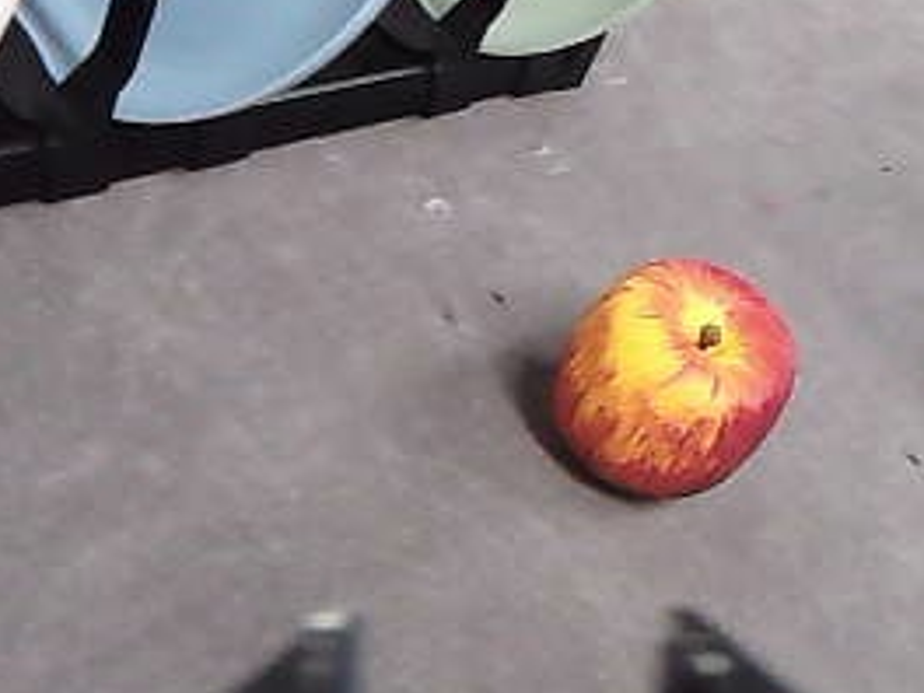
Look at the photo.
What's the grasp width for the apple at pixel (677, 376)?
It measures about 7.6 cm.
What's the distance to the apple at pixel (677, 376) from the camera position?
About 47.1 cm.
